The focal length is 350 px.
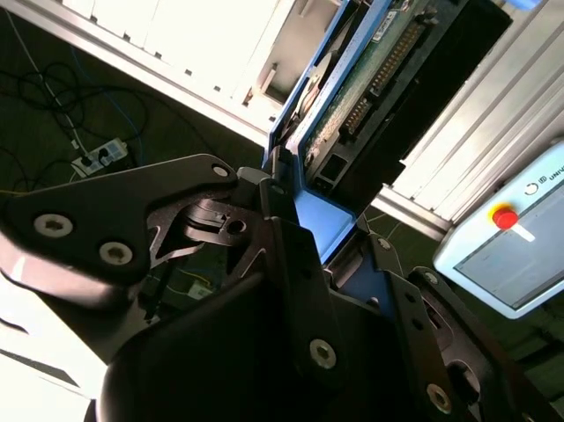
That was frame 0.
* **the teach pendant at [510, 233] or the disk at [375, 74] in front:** disk
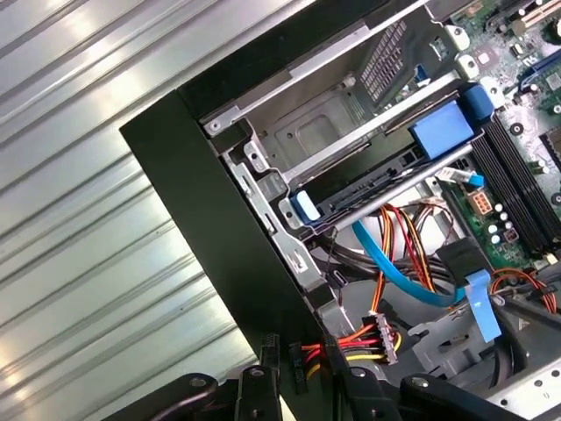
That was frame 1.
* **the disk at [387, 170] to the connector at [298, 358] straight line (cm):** 10.7
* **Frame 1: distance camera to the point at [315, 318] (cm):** 17.0
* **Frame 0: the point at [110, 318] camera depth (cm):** 6.7
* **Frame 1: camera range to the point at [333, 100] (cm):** 33.5
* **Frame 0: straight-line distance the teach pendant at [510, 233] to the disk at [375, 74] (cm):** 50.5
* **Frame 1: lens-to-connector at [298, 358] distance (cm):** 16.4
